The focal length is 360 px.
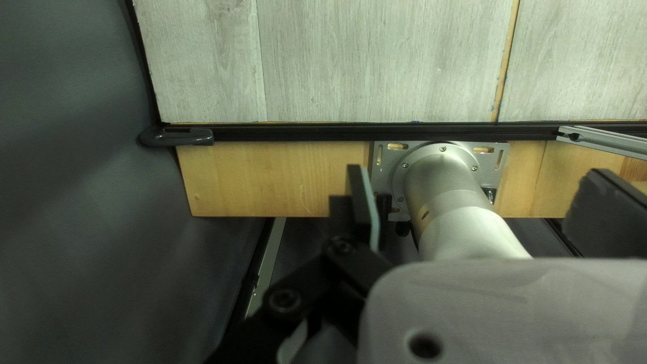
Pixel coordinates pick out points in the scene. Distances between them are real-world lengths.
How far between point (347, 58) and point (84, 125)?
1.021 feet

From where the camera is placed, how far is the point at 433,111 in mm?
482

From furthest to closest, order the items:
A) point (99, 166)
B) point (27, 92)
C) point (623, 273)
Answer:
point (99, 166) > point (27, 92) > point (623, 273)

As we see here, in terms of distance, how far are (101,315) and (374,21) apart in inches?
17.70

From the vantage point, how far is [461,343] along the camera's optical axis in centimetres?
6.6

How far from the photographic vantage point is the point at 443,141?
498mm

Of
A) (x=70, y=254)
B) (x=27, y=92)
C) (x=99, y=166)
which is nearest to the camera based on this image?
(x=27, y=92)

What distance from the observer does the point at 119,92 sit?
17.57 inches

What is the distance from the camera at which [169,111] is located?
50.3 centimetres

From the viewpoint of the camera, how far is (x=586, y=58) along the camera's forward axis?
0.44 metres

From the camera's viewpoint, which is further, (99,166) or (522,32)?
(522,32)

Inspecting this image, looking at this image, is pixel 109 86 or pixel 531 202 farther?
pixel 531 202

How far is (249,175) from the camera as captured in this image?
1.777ft

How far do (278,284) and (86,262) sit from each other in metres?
0.36

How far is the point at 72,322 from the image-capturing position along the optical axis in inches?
13.75

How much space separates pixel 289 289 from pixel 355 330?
25 millimetres

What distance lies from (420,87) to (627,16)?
24.3 cm

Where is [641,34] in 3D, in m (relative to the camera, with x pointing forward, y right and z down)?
(0.428, 0.380, -0.176)

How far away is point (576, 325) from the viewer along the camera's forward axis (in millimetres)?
68

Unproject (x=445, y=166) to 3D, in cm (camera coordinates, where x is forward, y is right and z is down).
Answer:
(44.5, 15.4, -2.0)

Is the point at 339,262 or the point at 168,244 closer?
the point at 339,262

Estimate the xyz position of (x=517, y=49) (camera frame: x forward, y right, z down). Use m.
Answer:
(0.443, 0.241, -0.163)

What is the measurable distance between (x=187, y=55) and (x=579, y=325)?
0.49 meters
